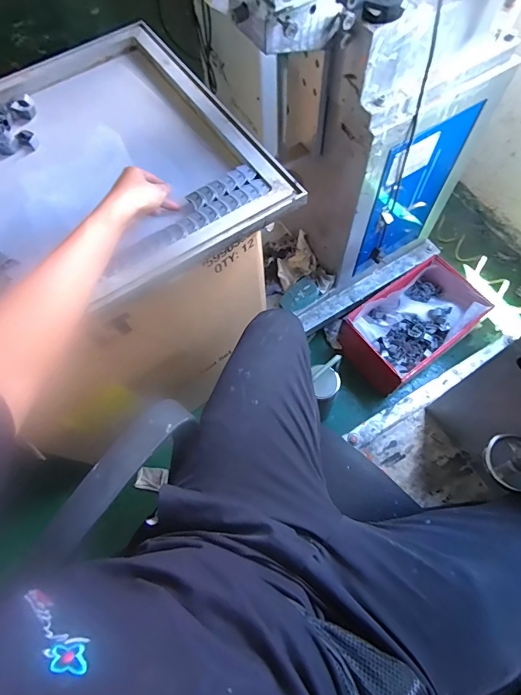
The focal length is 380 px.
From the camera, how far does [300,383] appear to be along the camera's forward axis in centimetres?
61.9

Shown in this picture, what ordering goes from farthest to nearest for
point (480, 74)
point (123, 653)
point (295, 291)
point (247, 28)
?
point (295, 291) → point (480, 74) → point (247, 28) → point (123, 653)

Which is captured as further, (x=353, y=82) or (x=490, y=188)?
(x=490, y=188)

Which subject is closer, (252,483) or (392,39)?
(252,483)

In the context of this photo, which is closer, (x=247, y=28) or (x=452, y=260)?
(x=247, y=28)

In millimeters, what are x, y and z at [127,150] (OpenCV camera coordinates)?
(-248, -365, 711)

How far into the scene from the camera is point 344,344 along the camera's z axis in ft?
3.908

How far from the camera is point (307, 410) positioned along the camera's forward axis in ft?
1.970

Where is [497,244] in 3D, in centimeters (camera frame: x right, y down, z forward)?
(82.9, -36.1, 133.9)

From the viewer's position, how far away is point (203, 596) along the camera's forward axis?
1.087ft

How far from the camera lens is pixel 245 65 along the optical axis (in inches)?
47.84

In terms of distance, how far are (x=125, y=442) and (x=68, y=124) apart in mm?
628

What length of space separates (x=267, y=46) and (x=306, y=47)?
0.075 metres

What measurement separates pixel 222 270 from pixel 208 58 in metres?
0.985

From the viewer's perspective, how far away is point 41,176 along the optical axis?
0.687m

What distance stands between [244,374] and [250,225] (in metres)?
0.230

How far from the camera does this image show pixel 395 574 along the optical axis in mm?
451

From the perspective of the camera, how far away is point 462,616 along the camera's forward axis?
1.375ft

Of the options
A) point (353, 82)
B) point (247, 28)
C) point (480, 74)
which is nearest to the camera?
point (247, 28)

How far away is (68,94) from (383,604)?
1.004m

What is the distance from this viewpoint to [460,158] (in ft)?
2.997

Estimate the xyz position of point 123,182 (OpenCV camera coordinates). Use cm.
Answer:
(-18.8, -22.6, 52.4)

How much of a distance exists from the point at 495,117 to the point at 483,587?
1.208 m
